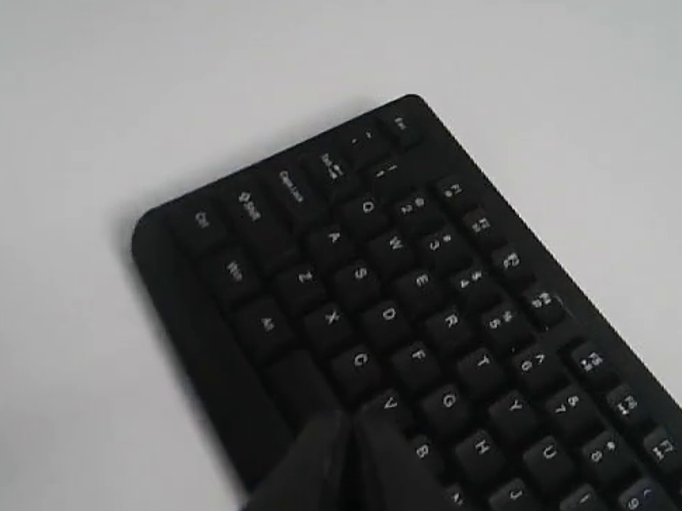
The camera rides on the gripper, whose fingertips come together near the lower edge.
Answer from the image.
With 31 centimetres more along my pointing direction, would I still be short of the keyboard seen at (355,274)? No.
